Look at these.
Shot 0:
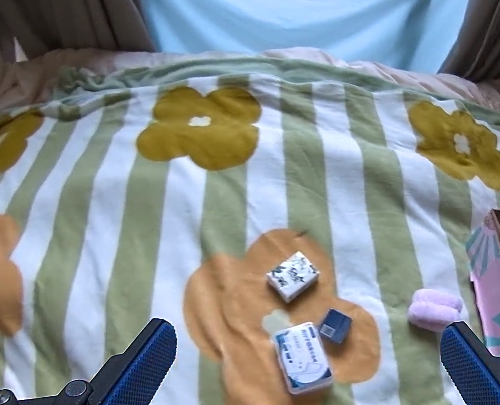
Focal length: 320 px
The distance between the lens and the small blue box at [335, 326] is 0.372 metres.
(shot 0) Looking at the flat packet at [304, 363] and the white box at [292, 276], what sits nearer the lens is the flat packet.
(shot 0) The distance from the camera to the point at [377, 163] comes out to 0.533 metres.
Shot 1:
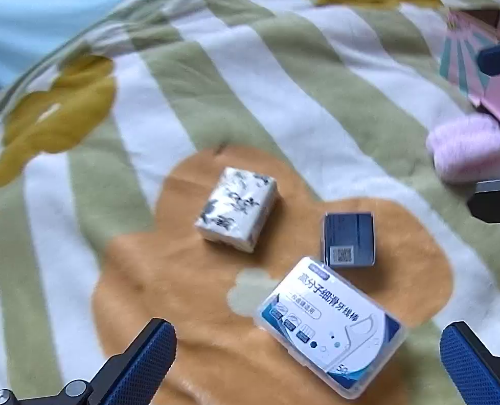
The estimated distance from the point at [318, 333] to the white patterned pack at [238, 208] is 0.115 metres.
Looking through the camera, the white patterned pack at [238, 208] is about 0.248 metres away.
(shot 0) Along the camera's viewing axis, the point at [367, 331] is 0.388 metres out.
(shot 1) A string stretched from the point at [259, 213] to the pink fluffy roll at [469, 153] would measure 0.186 metres.
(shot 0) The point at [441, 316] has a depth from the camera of 0.352 metres.
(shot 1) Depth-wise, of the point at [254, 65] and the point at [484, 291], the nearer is the point at [484, 291].
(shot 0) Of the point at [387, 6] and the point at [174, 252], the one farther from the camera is the point at [387, 6].
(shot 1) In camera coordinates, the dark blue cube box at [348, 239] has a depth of 0.205 metres.
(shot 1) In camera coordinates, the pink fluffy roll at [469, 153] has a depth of 0.219 metres.
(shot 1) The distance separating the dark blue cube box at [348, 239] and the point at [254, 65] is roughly 0.256 metres.
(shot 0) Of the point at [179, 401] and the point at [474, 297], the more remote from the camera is the point at [474, 297].
